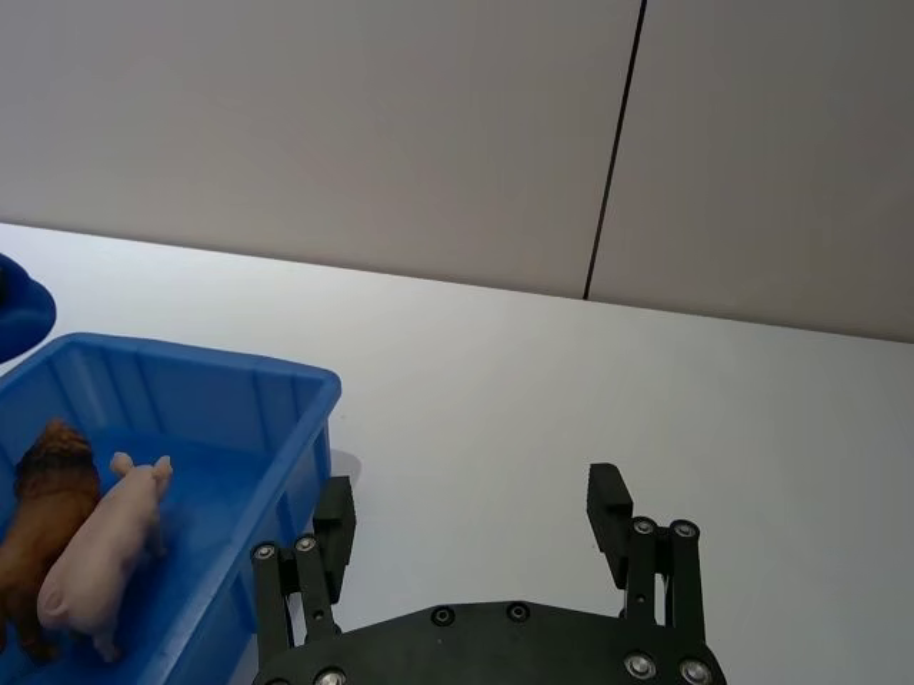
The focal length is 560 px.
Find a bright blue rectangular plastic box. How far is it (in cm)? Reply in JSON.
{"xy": [239, 420], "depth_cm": 34.0}
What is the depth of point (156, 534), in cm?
28.3
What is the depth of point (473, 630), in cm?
10.8
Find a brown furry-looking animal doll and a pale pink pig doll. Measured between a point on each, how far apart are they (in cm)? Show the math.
Brown furry-looking animal doll: at (54, 488), depth ≈ 25.8 cm
Pale pink pig doll: at (83, 585), depth ≈ 22.7 cm
Difference across the image ≈ 4.6 cm
Depth difference = 25.8 - 22.7 = 3.1 cm
Total distance = sqrt(difference across the image^2 + depth difference^2) = sqrt(4.6^2 + 3.1^2) = 5.5 cm
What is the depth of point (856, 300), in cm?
49.5
